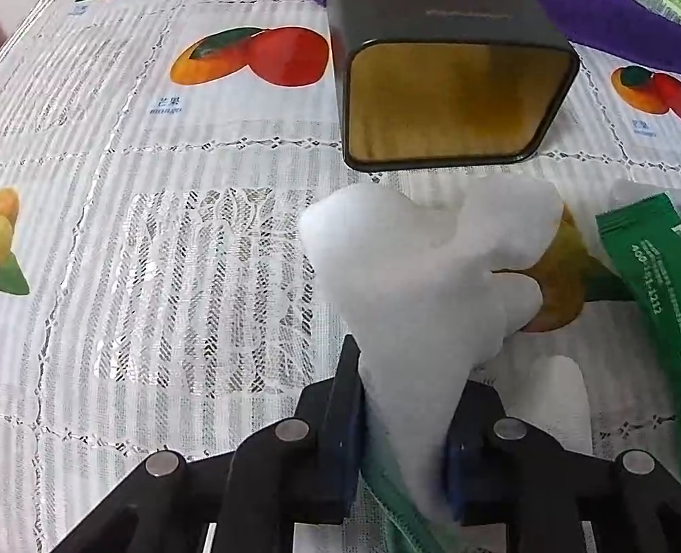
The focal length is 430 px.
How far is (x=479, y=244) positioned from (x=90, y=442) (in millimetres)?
139

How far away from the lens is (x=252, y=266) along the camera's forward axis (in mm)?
145

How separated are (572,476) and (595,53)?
0.250 meters

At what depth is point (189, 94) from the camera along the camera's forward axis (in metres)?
0.182

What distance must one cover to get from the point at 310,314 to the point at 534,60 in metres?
0.111

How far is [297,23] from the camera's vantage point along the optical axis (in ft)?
0.671

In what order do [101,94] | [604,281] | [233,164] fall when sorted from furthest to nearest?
[101,94], [233,164], [604,281]

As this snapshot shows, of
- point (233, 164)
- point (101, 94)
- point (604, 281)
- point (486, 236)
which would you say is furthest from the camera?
point (101, 94)

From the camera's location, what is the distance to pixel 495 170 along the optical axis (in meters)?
0.163

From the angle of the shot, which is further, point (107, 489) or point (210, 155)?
point (210, 155)

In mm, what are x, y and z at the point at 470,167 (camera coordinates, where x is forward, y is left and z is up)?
(163, -53, 44)

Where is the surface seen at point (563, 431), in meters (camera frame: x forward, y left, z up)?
(0.098, -0.059, -0.043)

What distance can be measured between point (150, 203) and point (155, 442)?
0.090 m

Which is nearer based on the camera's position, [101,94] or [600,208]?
[600,208]

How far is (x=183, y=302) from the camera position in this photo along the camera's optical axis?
0.458 ft

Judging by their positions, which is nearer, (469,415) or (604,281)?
(469,415)

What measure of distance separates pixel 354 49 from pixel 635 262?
11.5cm

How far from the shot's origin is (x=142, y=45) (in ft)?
0.664

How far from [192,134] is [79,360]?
105 millimetres

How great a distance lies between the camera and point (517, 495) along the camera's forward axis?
6.3 centimetres

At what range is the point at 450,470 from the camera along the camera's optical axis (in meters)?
0.077

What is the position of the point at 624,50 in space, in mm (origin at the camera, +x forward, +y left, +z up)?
(197, -179, 144)

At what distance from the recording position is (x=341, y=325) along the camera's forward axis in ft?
0.443
